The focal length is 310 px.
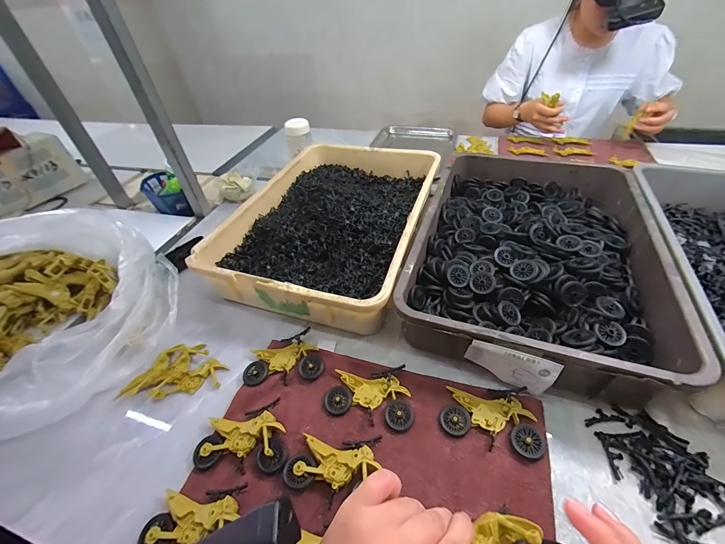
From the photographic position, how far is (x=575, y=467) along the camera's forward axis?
0.362m

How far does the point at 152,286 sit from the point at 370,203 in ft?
1.471

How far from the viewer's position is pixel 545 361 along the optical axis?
0.368 metres

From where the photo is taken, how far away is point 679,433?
1.233ft

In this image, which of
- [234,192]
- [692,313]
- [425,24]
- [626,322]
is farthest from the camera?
[425,24]

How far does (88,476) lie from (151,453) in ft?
0.240

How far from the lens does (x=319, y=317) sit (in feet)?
1.686

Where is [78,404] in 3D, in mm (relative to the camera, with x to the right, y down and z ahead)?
(-403, 187, 443)

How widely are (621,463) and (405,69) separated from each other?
2.445 meters

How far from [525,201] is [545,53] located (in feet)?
1.923

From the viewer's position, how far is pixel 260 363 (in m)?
0.477

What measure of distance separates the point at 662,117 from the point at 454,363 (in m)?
0.890

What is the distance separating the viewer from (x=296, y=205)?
70.0 centimetres

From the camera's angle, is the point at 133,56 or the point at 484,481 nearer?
the point at 484,481

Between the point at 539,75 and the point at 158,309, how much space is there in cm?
120.6

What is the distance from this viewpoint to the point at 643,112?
0.811 metres

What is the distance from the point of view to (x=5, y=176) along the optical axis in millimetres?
821

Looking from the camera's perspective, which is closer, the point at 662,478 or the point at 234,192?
the point at 662,478

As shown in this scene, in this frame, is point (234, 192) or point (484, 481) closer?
point (484, 481)

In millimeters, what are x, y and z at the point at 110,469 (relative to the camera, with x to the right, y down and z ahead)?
(-318, 249, 394)

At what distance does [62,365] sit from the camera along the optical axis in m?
0.447

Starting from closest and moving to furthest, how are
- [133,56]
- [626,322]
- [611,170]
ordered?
[626,322] → [133,56] → [611,170]

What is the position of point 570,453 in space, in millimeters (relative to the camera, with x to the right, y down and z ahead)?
(247, 216, 371)
